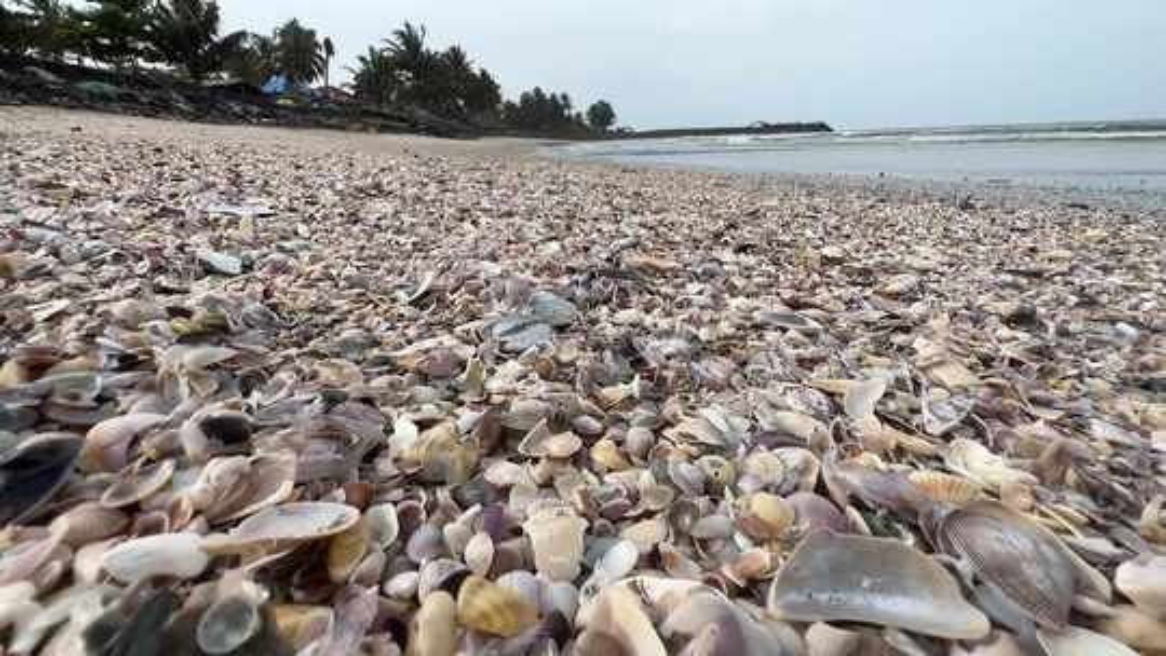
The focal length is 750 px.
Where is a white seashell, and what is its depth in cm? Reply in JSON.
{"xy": [156, 557], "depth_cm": 19.4}
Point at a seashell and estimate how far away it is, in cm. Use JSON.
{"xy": [873, 588], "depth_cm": 20.0}
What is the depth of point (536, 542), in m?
0.221
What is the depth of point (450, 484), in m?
0.255
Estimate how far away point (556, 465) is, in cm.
27.1
